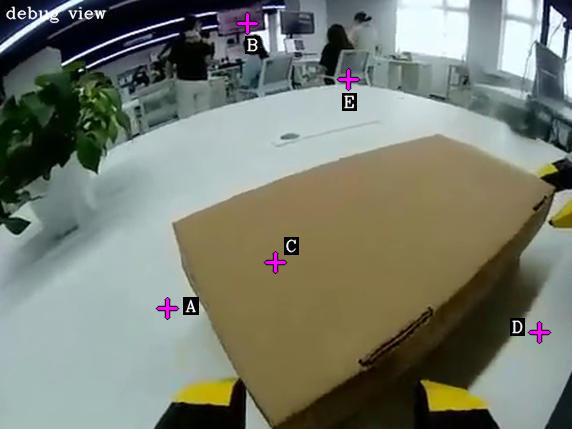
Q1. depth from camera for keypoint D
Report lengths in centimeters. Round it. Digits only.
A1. 15

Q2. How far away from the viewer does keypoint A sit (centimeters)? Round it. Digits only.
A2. 25

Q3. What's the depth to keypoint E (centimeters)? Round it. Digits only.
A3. 282

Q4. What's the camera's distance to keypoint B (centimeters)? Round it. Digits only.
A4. 280

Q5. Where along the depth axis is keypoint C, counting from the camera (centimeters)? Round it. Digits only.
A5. 13

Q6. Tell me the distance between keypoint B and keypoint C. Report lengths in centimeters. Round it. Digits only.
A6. 358

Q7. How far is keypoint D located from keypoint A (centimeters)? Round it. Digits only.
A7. 35

